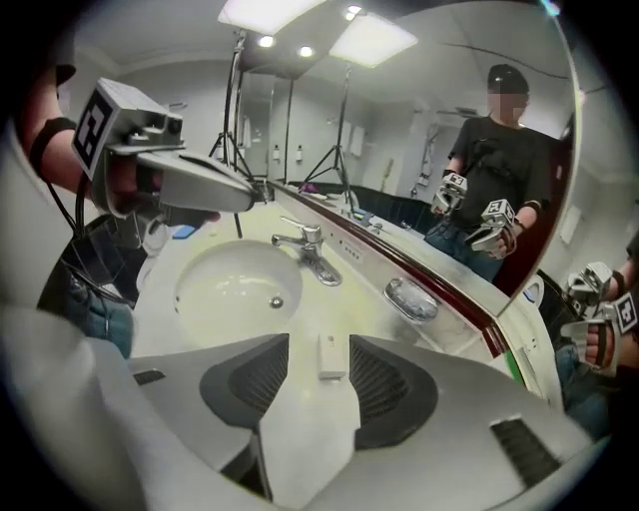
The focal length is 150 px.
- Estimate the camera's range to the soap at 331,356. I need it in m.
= 0.216
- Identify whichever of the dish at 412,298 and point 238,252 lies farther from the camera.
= point 238,252
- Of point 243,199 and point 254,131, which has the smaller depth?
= point 243,199
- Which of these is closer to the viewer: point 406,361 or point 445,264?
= point 406,361
